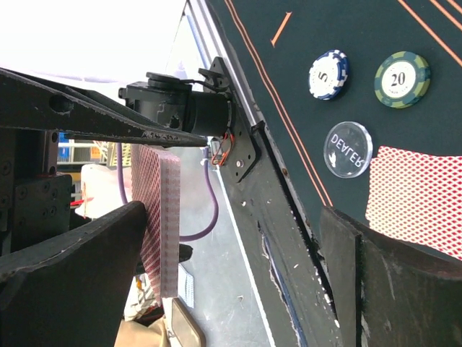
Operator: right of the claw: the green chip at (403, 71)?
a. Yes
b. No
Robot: a
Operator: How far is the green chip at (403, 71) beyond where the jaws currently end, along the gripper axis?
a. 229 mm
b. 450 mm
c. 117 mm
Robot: c
